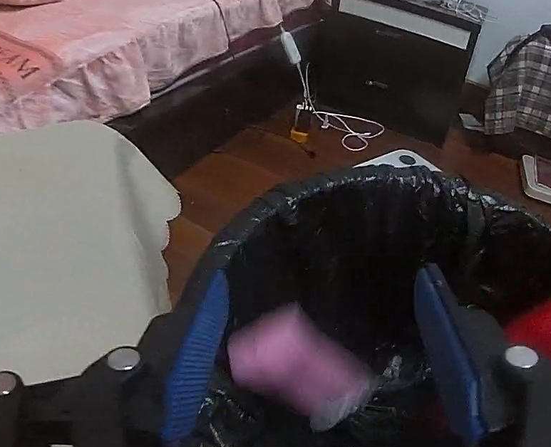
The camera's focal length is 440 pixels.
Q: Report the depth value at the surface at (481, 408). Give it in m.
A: 0.070
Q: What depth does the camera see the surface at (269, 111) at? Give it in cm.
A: 143.5
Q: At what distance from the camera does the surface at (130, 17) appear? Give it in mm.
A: 863
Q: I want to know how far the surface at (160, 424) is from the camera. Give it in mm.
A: 70
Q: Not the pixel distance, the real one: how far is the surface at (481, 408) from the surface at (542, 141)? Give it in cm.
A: 156.2
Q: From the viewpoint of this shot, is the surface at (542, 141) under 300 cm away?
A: yes
